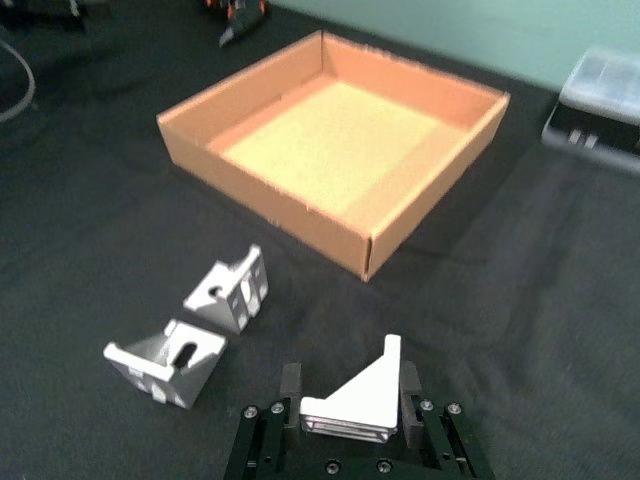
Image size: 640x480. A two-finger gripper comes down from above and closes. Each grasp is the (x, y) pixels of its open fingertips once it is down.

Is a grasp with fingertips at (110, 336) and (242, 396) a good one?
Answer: Yes

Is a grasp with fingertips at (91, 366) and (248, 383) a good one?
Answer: Yes

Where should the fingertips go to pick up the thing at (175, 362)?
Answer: [[131, 340], [224, 378]]

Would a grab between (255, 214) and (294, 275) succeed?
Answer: No

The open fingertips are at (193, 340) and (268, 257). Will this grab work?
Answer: Yes

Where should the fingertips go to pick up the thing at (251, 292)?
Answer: [[199, 345], [271, 257]]

